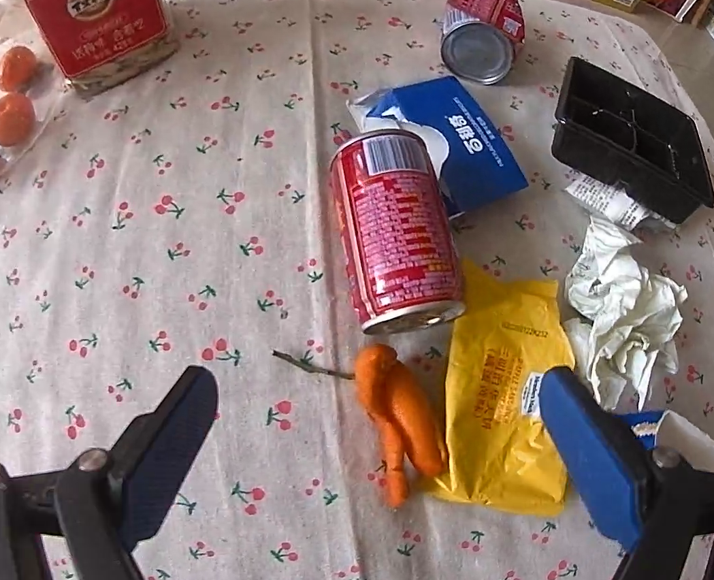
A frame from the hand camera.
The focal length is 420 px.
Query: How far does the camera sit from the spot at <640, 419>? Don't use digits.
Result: sixteen centimetres
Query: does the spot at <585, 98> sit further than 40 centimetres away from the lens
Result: no
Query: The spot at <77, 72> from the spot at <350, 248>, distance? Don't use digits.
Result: twenty-three centimetres
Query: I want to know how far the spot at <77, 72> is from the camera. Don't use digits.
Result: twenty-one centimetres
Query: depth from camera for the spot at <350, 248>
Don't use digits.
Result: eighteen centimetres
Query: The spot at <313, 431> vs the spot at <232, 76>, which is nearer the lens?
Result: the spot at <313, 431>
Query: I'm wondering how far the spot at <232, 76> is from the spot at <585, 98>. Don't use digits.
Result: twenty-six centimetres
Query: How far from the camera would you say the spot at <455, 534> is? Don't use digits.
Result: eighteen centimetres
